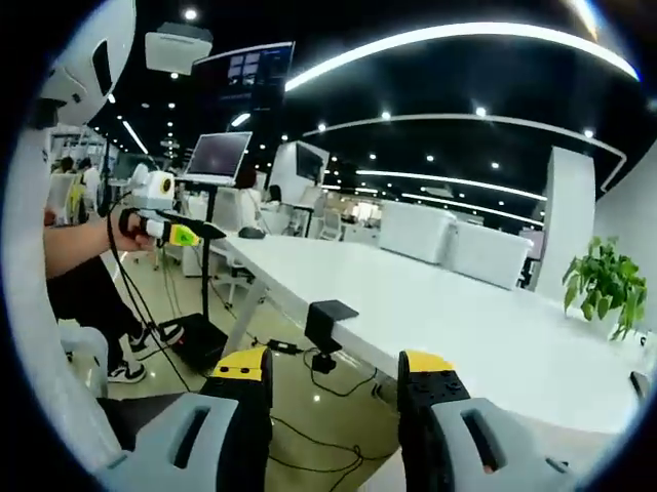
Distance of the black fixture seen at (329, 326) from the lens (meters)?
0.258
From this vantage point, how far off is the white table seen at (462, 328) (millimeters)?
294
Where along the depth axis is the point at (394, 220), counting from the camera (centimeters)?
116.3
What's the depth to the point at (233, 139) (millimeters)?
820
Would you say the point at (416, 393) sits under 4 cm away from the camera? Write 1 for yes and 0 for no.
0
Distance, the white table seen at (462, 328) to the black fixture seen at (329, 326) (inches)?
8.6
